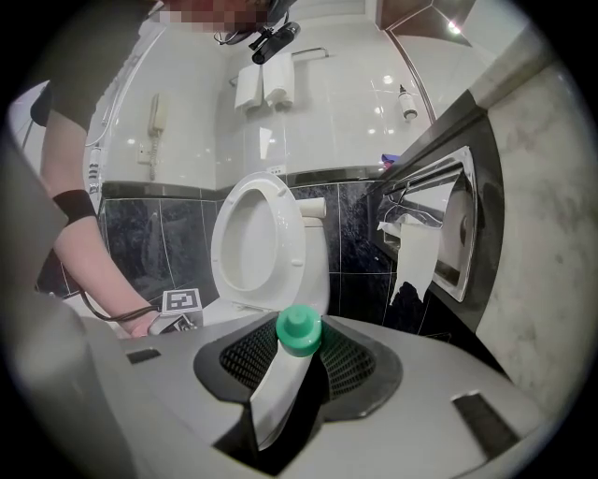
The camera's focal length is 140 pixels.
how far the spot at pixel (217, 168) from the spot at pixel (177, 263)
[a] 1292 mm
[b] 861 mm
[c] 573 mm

c

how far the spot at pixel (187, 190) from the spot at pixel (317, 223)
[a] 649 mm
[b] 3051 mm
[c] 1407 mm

a

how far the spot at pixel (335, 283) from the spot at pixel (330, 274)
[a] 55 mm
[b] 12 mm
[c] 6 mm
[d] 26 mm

a

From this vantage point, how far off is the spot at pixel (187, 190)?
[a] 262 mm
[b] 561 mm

b

